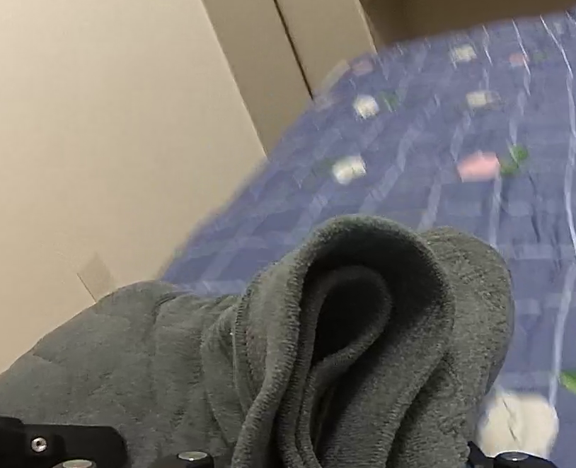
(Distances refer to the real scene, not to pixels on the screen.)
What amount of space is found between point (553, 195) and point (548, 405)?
0.236 metres

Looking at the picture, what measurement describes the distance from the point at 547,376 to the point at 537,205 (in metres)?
0.198

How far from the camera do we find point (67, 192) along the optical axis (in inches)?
52.23

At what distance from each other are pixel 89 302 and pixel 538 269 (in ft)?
4.034

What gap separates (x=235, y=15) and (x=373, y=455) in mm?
1960

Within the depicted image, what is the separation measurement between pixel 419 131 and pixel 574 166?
0.783ft

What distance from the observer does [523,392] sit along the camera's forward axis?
0.838ft

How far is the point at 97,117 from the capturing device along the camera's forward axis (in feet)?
4.709

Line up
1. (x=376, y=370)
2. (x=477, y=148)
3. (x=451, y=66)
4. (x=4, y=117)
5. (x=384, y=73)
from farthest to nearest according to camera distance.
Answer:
1. (x=4, y=117)
2. (x=384, y=73)
3. (x=451, y=66)
4. (x=477, y=148)
5. (x=376, y=370)

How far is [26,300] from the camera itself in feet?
3.865

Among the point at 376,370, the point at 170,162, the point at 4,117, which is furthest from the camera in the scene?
the point at 170,162

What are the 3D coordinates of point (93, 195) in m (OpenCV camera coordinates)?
(-0.540, -0.117, 1.399)

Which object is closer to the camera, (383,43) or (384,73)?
(384,73)

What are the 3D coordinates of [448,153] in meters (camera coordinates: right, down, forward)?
(0.173, -0.091, 0.560)

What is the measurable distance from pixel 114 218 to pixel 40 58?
0.506 meters

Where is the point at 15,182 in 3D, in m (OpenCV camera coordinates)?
(-0.678, -0.147, 1.190)

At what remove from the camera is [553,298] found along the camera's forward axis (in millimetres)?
311

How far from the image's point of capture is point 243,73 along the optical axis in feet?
6.482

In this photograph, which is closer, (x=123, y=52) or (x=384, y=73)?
(x=384, y=73)

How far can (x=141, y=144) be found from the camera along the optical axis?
1.570m

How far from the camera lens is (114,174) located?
1475 millimetres

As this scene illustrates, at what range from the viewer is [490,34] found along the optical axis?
3.341 ft

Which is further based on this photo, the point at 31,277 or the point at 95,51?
the point at 95,51
